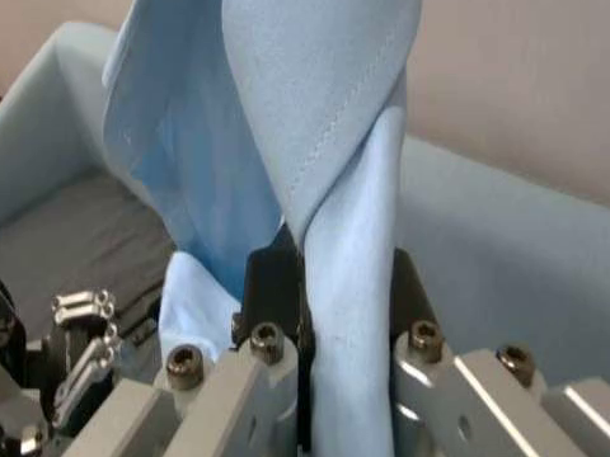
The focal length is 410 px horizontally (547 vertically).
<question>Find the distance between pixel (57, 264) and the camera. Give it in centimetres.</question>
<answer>113.2</answer>
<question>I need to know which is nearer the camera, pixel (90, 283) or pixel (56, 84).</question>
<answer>pixel (90, 283)</answer>
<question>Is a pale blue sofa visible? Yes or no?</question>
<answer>Yes.</answer>
